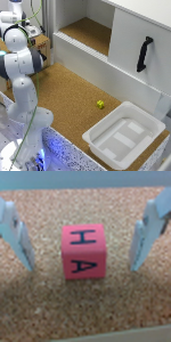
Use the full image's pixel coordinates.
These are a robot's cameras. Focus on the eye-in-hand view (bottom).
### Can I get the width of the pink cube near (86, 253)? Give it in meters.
0.033 meters

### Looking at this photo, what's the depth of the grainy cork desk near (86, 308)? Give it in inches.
6.7 inches

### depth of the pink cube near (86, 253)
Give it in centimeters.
16.5 centimeters

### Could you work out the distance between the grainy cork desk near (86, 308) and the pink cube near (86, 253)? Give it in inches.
1.7 inches

